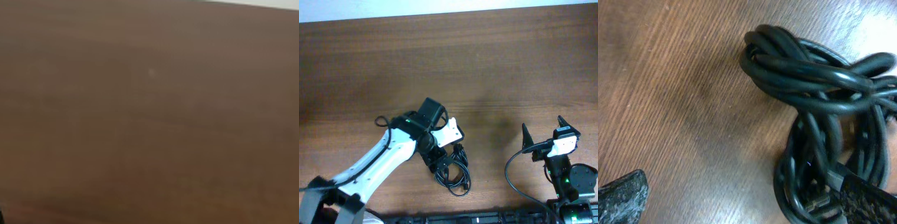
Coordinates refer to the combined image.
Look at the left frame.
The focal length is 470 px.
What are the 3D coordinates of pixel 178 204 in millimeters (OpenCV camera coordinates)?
(22, 64, 334)

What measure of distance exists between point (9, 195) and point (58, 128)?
7.8 centimetres

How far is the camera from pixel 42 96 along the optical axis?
0.46 metres

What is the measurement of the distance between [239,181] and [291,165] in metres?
0.04

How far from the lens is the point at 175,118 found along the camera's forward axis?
41.5 centimetres

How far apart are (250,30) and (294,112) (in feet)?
0.55

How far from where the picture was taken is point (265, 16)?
579mm

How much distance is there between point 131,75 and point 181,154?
13.2cm

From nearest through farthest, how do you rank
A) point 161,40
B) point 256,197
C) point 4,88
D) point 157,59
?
point 256,197
point 4,88
point 157,59
point 161,40

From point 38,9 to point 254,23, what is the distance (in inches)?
10.83

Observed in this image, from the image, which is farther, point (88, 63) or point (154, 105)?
point (88, 63)

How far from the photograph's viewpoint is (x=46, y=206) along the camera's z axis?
343mm

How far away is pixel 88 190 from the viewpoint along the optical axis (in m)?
0.35

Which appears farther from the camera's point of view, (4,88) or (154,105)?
(4,88)

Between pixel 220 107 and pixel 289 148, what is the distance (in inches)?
3.15

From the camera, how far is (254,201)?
33.0 centimetres

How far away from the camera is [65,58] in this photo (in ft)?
1.68

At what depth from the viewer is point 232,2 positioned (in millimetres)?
616

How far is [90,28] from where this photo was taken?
22.37 inches

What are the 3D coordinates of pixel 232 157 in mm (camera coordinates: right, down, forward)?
(66, 36, 370)

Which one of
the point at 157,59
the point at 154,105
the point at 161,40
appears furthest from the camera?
the point at 161,40

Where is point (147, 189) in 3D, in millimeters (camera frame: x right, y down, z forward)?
(0, 55, 349)

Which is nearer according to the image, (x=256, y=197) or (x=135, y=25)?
(x=256, y=197)
